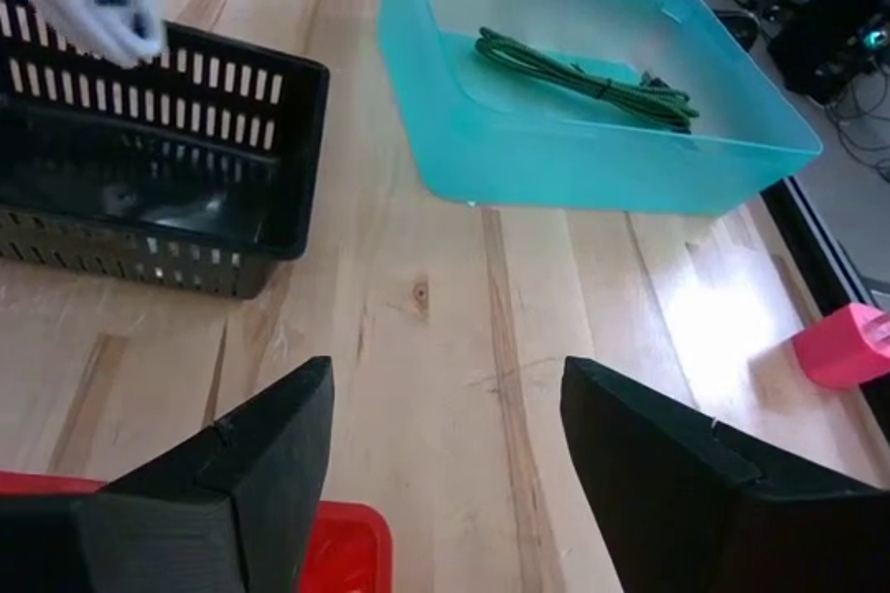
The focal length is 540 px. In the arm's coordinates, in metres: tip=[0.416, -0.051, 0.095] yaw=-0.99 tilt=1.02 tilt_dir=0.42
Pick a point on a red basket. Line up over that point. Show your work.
Red basket: at (350, 549)
Where the gripper would land: (356, 517)
Offset right in the image ≈ -0.009 m
Offset up in the image ≈ -0.019 m
Image right, in the arm's axes = (cos(yaw), sin(yaw)) = (cos(-0.99), sin(-0.99)) = (0.549, -0.836)
Image up, in the arm's axes = (-sin(yaw), cos(yaw)) = (0.836, 0.549)
Move = offset right × image right + offset up × image up = -0.009 × (0.549, -0.836) + (-0.019) × (0.836, 0.549) = (-0.021, -0.003) m
New position = tip + move = (0.416, -0.051) + (-0.021, -0.003) = (0.395, -0.054) m
Distance to move = √((-0.021)² + (-0.003)²) = 0.021 m
Already lined up (within 0.02 m)? 0.021 ≥ 0.02, so no
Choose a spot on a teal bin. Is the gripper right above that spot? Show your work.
Teal bin: at (518, 142)
Where the gripper would land: (356, 517)
Offset right in the image ≈ 0.060 m
Offset up in the image ≈ 0.168 m
Image right, in the arm's axes = (cos(yaw), sin(yaw)) = (cos(-0.99), sin(-0.99)) = (0.549, -0.836)
Image up, in the arm's axes = (-sin(yaw), cos(yaw)) = (0.836, 0.549)
Move = offset right × image right + offset up × image up = 0.060 × (0.549, -0.836) + 0.168 × (0.836, 0.549) = (0.173, 0.042) m
New position = tip + move = (0.416, -0.051) + (0.173, 0.042) = (0.589, -0.009) m
Distance to move = √(0.173² + 0.042²) = 0.178 m
Lined up (within 0.02 m)? 0.178 ≥ 0.02, so no
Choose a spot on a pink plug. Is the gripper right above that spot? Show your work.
Pink plug: at (851, 348)
Where the gripper would land: (356, 517)
Offset right in the image ≈ 0.263 m
Offset up in the image ≈ 0.100 m
Image right, in the arm's axes = (cos(yaw), sin(yaw)) = (cos(-0.99), sin(-0.99)) = (0.549, -0.836)
Image up, in the arm's axes = (-sin(yaw), cos(yaw)) = (0.836, 0.549)
Move = offset right × image right + offset up × image up = 0.263 × (0.549, -0.836) + 0.100 × (0.836, 0.549) = (0.228, -0.165) m
New position = tip + move = (0.416, -0.051) + (0.228, -0.165) = (0.644, -0.216) m
Distance to move = √(0.228² + (-0.165)²) = 0.281 m
Lined up (within 0.02 m)? 0.281 ≥ 0.02, so no
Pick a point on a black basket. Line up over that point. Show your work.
Black basket: at (71, 163)
Where the gripper would land: (356, 517)
Offset right in the image ≈ -0.139 m
Offset up in the image ≈ 0.136 m
Image right, in the arm's axes = (cos(yaw), sin(yaw)) = (cos(-0.99), sin(-0.99)) = (0.549, -0.836)
Image up, in the arm's axes = (-sin(yaw), cos(yaw)) = (0.836, 0.549)
Move = offset right × image right + offset up × image up = -0.139 × (0.549, -0.836) + 0.136 × (0.836, 0.549) = (0.037, 0.191) m
New position = tip + move = (0.416, -0.051) + (0.037, 0.191) = (0.453, 0.140) m
Distance to move = √(0.037² + 0.191²) = 0.195 m
Already lined up (within 0.02 m)? 0.195 ≥ 0.02, so no
